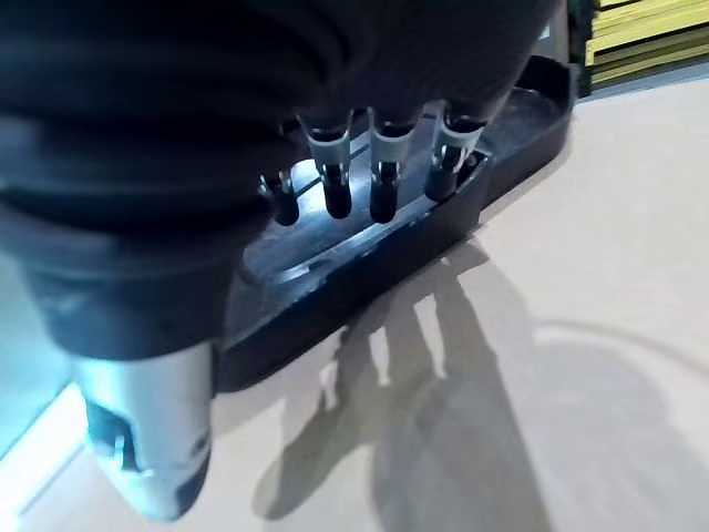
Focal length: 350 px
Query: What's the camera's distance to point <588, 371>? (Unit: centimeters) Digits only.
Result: 13.5
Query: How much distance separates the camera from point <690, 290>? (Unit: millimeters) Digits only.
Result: 146
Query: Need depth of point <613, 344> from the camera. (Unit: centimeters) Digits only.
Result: 14.0
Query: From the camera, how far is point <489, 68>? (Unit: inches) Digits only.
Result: 2.8
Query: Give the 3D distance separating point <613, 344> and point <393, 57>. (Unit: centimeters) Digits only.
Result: 14.1
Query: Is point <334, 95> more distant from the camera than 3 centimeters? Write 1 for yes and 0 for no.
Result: 1
